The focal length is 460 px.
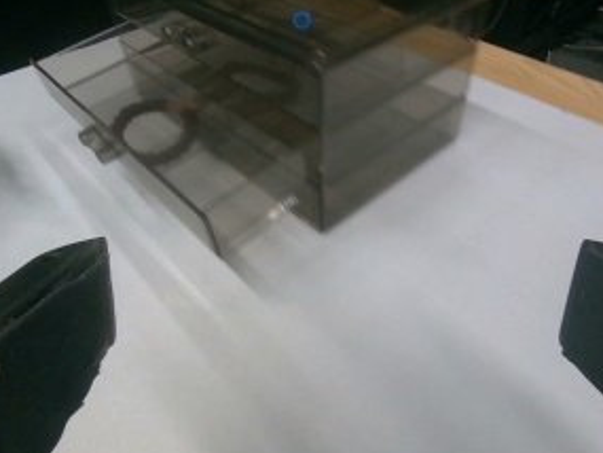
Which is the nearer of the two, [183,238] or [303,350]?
[303,350]

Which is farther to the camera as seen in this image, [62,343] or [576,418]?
[576,418]

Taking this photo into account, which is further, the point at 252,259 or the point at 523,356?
the point at 252,259

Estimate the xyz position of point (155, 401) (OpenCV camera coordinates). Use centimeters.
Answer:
(-6.7, 8.0, 20.8)

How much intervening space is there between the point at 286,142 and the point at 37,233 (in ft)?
0.56

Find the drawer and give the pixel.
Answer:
(191,189)

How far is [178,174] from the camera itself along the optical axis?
1.045 ft

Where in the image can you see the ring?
(155,125)

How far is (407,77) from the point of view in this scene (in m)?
0.25

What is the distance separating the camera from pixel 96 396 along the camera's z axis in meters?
0.21

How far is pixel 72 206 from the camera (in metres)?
0.30

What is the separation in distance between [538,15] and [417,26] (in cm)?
158.2

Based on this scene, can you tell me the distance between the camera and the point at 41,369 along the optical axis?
0.07 meters

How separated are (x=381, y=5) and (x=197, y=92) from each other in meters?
0.14

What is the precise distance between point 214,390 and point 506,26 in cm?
150.8

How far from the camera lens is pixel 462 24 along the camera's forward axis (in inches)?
10.15

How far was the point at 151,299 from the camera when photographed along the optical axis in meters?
0.25

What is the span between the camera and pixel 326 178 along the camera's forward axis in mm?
245

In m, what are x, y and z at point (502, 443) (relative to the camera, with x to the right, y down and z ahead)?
(0.082, 0.089, 0.189)
